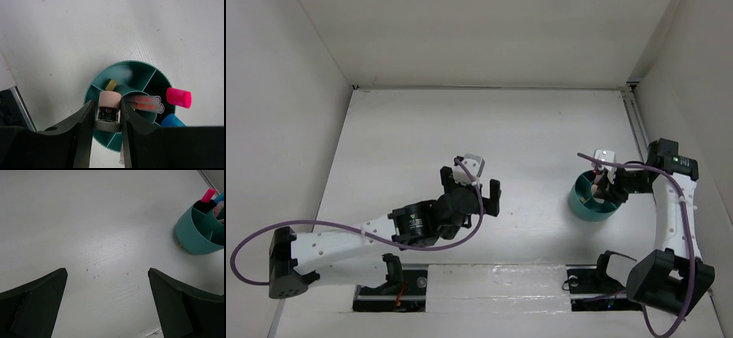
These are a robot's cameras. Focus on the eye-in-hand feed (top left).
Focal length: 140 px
Input: Range to the round teal organiser cup at (140, 71)? Tell me briefly.
Output: Around 25.9 cm.
Input: Which of these is closer to the viewer: the pinkish stapler at (108, 99) or the tan eraser cube at (111, 84)? Answer in a sentence.
Output: That's the pinkish stapler.
Input: Before I do anything, I need to know how wide the pink cap at (179, 97) is. Tell me briefly.
Output: About 2.4 cm across.
